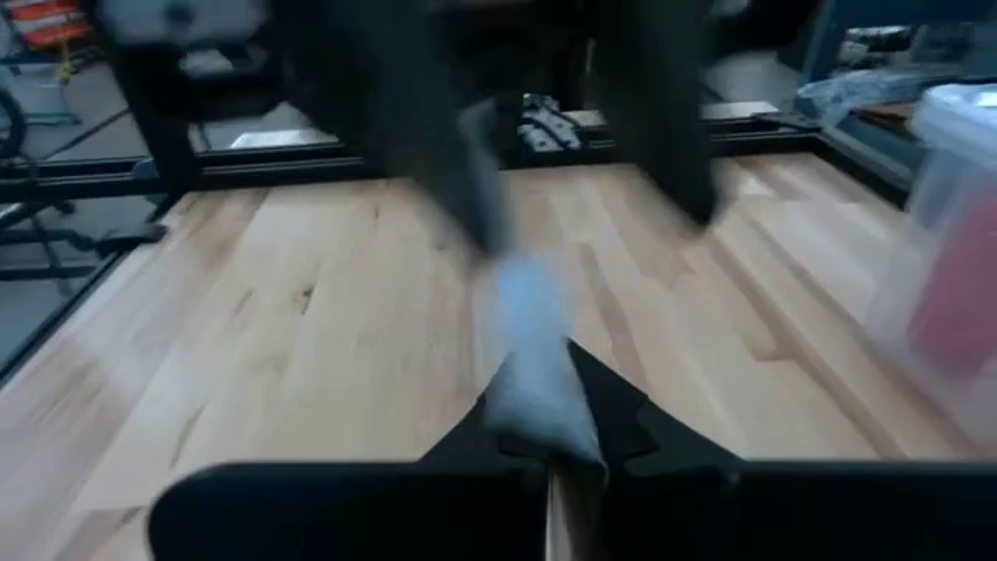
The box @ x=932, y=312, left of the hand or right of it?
Right

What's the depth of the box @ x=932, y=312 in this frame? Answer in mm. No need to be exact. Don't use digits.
Two hundred ninety-four millimetres

